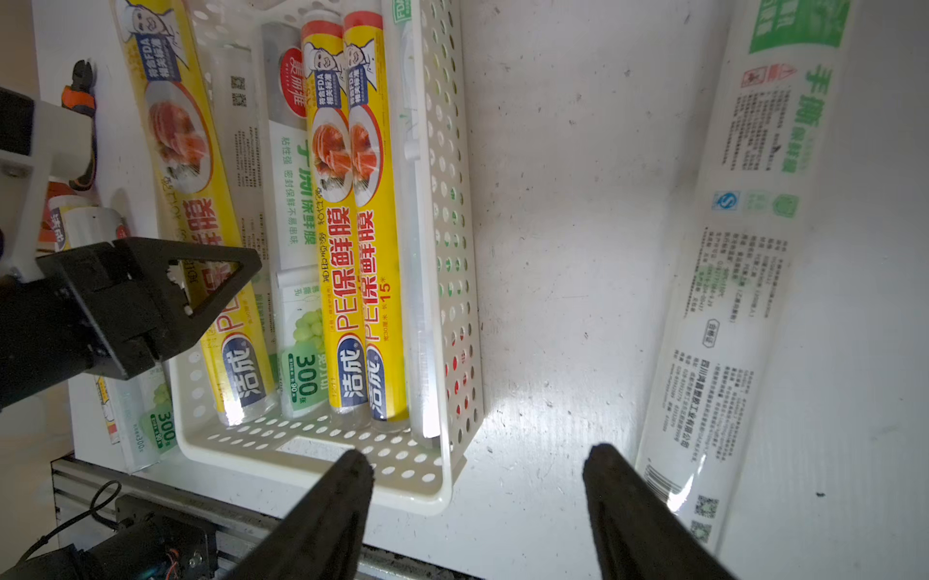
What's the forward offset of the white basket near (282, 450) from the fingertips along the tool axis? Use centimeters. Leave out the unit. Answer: 10.9
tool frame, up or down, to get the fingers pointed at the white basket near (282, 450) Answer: down
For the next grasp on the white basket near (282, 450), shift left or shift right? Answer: left
